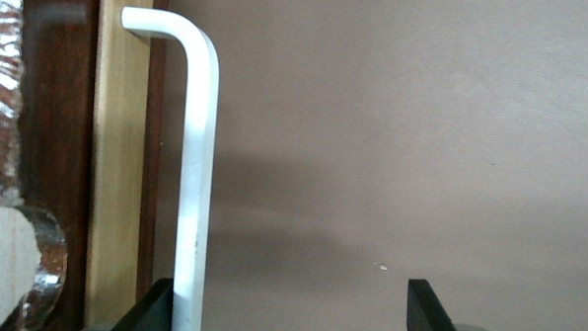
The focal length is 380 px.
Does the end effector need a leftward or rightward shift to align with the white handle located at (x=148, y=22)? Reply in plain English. Relative to the gripper, the white handle located at (x=148, y=22) is on the left.
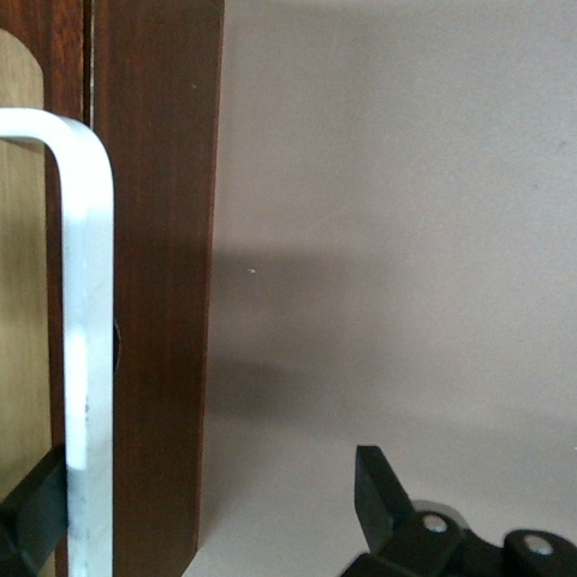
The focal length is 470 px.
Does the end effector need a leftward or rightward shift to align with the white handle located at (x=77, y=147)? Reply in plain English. Relative to the gripper, the white handle located at (x=77, y=147) is on the left.
